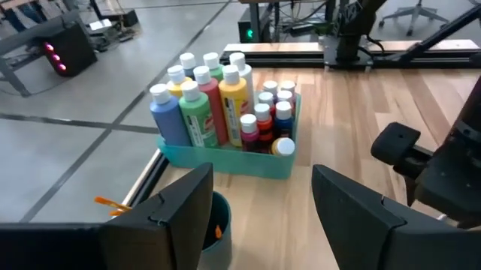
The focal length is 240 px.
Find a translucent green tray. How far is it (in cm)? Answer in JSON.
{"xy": [233, 161], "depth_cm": 42.4}
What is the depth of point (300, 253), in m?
0.333
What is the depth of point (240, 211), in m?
0.393
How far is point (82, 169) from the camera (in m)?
1.691
